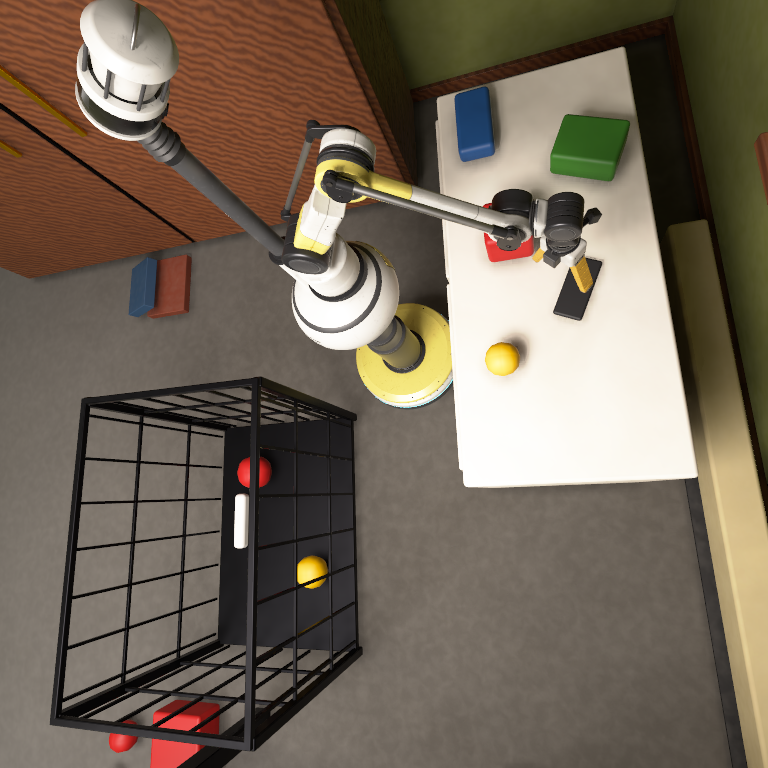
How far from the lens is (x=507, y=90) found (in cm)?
157.9

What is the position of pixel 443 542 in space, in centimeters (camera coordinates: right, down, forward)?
(26.3, 70.2, 219.8)

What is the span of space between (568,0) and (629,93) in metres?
1.129

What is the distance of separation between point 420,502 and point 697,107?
81.70 inches

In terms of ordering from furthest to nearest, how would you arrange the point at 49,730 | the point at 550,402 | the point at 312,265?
the point at 49,730 → the point at 550,402 → the point at 312,265

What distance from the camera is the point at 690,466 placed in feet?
4.002

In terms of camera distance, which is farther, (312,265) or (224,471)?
(224,471)

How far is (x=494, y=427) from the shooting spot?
4.538ft

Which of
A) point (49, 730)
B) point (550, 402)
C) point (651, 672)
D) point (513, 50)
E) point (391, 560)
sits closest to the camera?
point (550, 402)

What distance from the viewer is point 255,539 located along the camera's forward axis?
59.42 inches

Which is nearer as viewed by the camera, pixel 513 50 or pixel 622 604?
pixel 622 604

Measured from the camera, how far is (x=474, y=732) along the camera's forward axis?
6.607 ft

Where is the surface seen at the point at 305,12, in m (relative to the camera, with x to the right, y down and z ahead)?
(-0.248, -1.171, 1.566)

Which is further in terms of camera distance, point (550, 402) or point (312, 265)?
point (550, 402)

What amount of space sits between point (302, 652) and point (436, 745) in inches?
27.15

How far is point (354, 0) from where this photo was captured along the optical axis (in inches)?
70.20

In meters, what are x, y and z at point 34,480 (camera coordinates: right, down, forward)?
(-2.116, 0.584, 3.006)

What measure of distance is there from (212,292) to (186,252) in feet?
1.153

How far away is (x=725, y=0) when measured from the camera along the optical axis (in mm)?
1744

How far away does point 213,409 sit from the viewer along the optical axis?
271.0 cm

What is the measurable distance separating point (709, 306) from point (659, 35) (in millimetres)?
1452

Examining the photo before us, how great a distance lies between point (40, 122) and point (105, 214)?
2.178ft

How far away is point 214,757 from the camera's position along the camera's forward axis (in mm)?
1897
